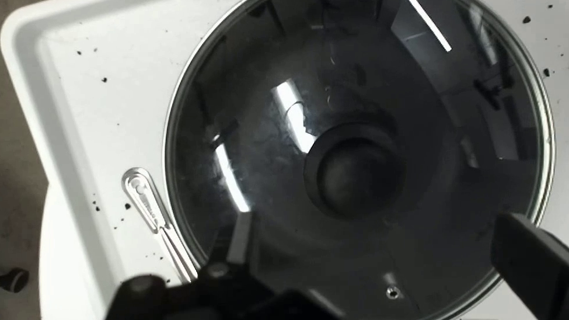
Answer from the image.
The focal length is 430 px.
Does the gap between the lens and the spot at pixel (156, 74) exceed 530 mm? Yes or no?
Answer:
no
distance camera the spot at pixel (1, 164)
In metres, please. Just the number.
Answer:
1.299
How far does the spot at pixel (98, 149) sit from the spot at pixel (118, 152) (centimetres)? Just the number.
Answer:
2.0
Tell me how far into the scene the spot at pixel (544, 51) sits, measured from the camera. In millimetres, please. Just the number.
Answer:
364
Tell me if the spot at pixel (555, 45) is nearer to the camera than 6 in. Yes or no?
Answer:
no
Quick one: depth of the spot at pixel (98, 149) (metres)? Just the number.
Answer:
0.425
